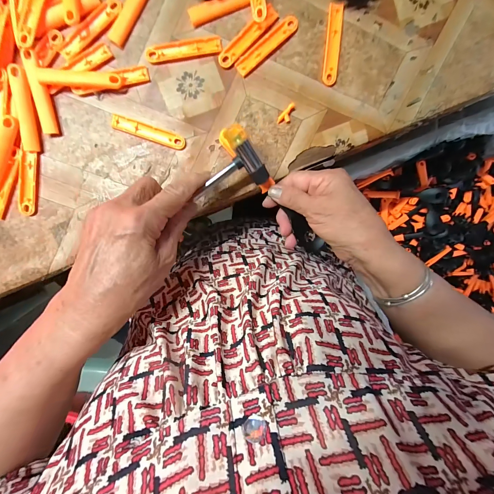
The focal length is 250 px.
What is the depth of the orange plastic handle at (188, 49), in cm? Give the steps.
Endpoints: (145, 56), (221, 43)
Actual size ~ 7.8 cm
Apparent size = sqrt((221 - 145)**2 + (56 - 43)**2) = 77 px
Distance = focal length * actual size / apparent size = 250 * 7.8 / 77 = 25.3 cm
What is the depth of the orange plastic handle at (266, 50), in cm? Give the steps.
Endpoints: (238, 72), (297, 18)
Actual size ~ 8.2 cm
Apparent size = sqrt((297 - 238)**2 + (72 - 18)**2) = 80 px
Distance = focal length * actual size / apparent size = 250 * 8.2 / 80 = 25.6 cm
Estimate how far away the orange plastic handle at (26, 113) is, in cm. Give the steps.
Endpoints: (15, 63), (34, 152)
Actual size ~ 8.8 cm
Apparent size = sqrt((34 - 15)**2 + (152 - 63)**2) = 91 px
Distance = focal length * actual size / apparent size = 250 * 8.8 / 91 = 24.2 cm
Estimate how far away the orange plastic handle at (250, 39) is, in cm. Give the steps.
Endpoints: (274, 9), (220, 66)
Actual size ~ 7.9 cm
Apparent size = sqrt((274 - 220)**2 + (66 - 9)**2) = 79 px
Distance = focal length * actual size / apparent size = 250 * 7.9 / 79 = 25.0 cm
